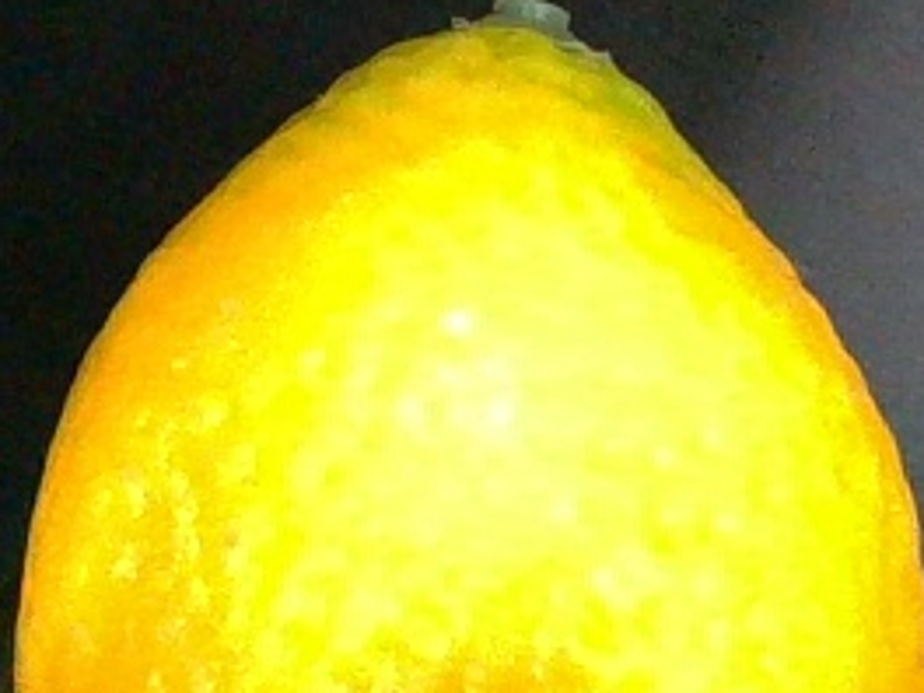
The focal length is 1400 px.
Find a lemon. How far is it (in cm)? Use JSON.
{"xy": [463, 617], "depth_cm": 6.6}
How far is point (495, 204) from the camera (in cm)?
7.1
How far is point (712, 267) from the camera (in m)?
0.07
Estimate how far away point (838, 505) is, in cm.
7.2
